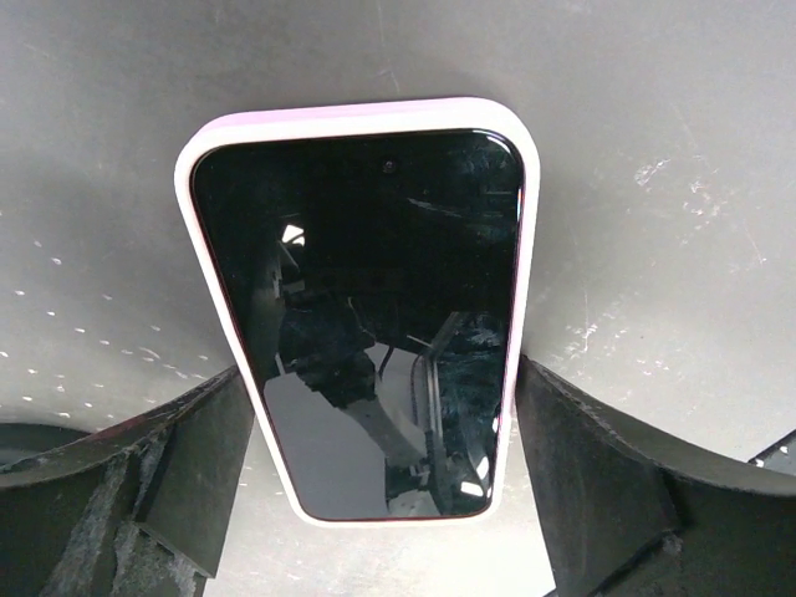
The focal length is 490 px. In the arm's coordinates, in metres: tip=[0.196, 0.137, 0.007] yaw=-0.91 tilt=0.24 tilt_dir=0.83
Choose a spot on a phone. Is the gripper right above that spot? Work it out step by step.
Phone: pixel (363, 233)
Where the gripper would land: (385, 368)
Gap right in the picture ~ -0.004 m
Gap up in the picture ~ 0.050 m
Picture right, in the arm's axes = (cos(yaw), sin(yaw)) = (cos(-0.91), sin(-0.91)) = (0.614, -0.790)
Picture up, in the arm's axes = (-sin(yaw), cos(yaw)) = (0.790, 0.614)
Move = gap right * picture right + gap up * picture up = -0.004 * (0.614, -0.790) + 0.050 * (0.790, 0.614) = (0.037, 0.034) m
New position = tip + move = (0.196, 0.137) + (0.037, 0.034) = (0.233, 0.171) m
Length of the move = sqrt(0.037**2 + 0.034**2) = 0.050 m
Lined up (within 0.02 m)? 0.050 >= 0.02, so no
